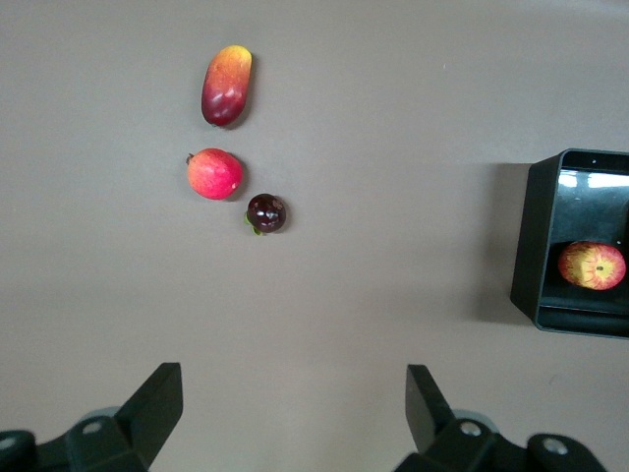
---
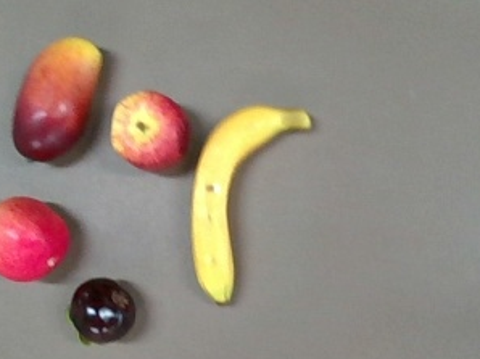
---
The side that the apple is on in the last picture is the left.
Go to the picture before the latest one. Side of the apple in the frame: right.
